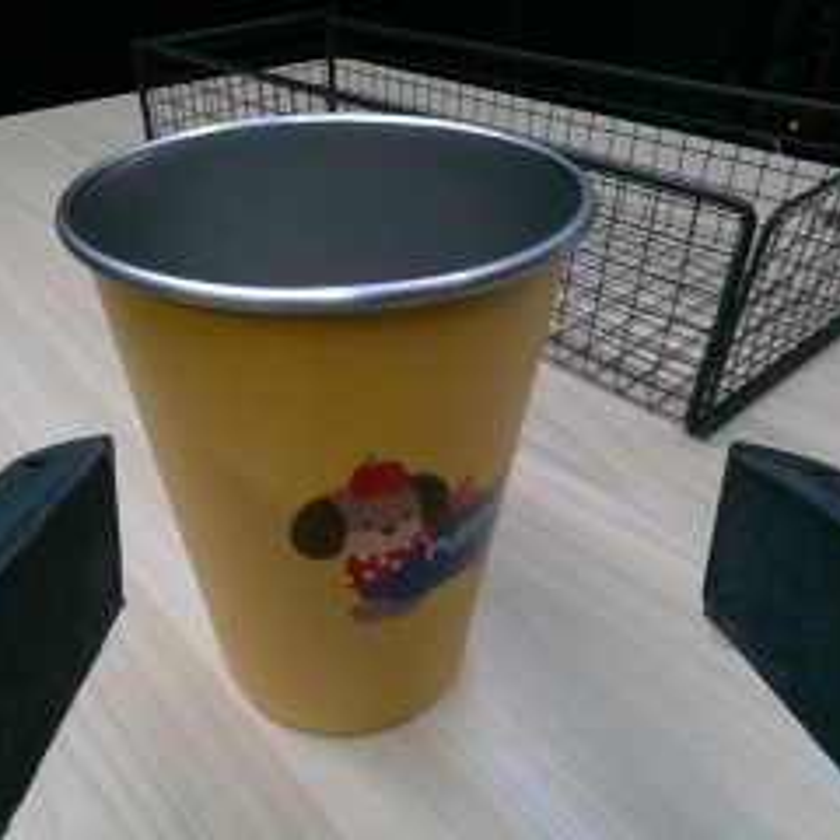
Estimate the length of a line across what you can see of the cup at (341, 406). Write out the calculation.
Actual span ≈ 6.8 cm
Opposite edges: (161, 476), (546, 328)
Span in pixels = sqrt((546 - 161)^2 + (476 - 328)^2) = 412 px
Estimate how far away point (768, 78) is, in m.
1.687
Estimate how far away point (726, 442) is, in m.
0.247
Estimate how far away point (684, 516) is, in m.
0.220
